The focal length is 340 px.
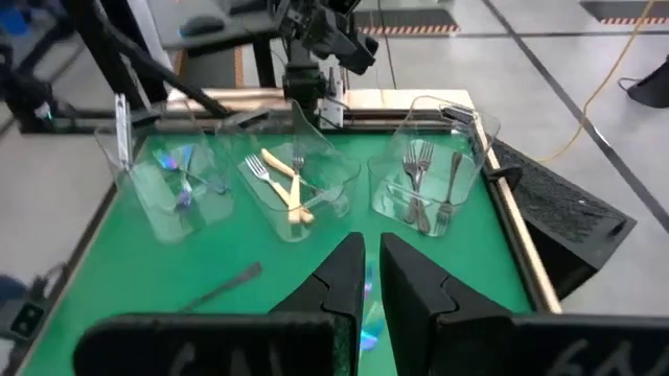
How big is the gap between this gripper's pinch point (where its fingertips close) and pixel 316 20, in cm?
44.7

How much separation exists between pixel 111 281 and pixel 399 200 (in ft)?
1.639

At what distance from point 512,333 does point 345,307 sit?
0.031 m

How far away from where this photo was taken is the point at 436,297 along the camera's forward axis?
6.5 cm

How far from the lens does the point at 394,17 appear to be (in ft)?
10.326

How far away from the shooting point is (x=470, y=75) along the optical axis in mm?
2557

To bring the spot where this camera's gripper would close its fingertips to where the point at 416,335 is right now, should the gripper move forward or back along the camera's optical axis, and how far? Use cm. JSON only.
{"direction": "back", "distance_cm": 3.7}

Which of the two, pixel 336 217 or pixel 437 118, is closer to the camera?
pixel 336 217

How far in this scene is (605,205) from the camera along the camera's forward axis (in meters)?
0.975

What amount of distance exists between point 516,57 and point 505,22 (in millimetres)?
683

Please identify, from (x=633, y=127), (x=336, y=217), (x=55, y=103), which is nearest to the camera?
(x=336, y=217)

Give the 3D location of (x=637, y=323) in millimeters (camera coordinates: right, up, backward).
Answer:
(32, -14, -36)

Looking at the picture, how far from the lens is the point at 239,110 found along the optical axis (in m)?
0.809

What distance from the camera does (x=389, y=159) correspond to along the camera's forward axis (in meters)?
0.717

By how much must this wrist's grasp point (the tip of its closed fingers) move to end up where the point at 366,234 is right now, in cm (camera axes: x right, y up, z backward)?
(4.1, -6.2, -49.1)

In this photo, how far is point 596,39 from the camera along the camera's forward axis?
9.731ft

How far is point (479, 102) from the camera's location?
2334 millimetres

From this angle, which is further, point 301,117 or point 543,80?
point 543,80

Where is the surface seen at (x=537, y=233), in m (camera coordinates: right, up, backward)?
(0.546, -0.121, -0.917)

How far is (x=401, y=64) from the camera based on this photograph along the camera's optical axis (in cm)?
263.3

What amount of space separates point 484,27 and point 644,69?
1300 millimetres

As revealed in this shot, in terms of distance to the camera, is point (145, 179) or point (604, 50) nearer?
point (145, 179)

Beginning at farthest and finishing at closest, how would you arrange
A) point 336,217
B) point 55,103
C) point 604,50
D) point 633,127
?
point 604,50, point 633,127, point 55,103, point 336,217

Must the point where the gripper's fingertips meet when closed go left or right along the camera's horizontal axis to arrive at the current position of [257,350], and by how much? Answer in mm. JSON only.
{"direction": "left", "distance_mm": 19}

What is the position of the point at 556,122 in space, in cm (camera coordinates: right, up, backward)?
(144.6, 43.7, -221.4)

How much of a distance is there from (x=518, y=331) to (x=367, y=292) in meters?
0.513

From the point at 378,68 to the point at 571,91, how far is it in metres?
1.413
